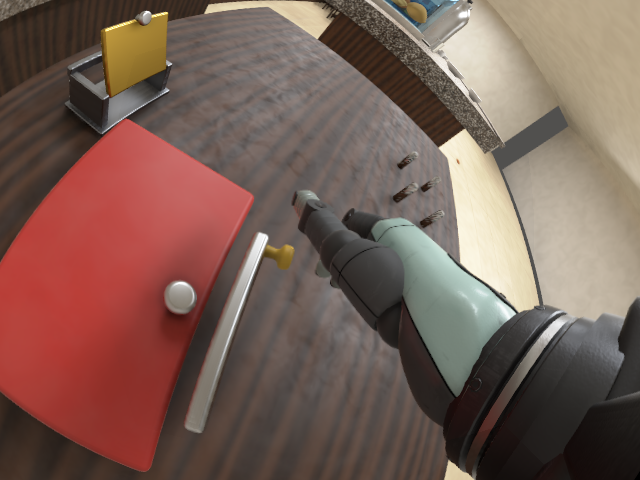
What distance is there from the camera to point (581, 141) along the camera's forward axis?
5.479 metres

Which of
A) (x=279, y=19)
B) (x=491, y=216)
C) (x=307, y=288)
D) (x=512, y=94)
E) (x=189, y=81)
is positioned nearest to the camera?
(x=307, y=288)

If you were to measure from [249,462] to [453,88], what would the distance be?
58.51 inches

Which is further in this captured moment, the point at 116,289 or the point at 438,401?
the point at 116,289

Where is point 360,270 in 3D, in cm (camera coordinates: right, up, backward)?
(1.6, -1.2, -10.6)

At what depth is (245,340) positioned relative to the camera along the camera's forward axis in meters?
0.229

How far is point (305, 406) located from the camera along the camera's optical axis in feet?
0.757

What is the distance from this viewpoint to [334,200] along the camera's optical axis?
0.384 m

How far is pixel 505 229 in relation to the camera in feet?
14.668

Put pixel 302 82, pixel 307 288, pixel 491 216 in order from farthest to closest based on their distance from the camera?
pixel 491 216 > pixel 302 82 > pixel 307 288

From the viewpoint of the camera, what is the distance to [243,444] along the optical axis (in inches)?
7.15

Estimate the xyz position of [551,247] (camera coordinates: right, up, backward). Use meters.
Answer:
(6.029, -0.195, -5.312)

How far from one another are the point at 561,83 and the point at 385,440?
28.440ft

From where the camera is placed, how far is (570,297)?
165.82 inches

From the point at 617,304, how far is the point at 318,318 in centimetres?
678.0

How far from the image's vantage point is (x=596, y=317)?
133.58 inches

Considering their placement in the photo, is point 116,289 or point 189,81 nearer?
point 116,289

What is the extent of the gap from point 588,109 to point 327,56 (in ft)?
24.135

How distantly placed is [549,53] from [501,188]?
396.7cm

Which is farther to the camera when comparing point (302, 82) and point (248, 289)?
point (302, 82)

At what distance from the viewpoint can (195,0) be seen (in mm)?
950

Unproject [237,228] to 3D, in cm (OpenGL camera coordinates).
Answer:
(-6.2, 0.9, -19.8)

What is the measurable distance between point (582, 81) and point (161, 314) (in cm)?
702.2
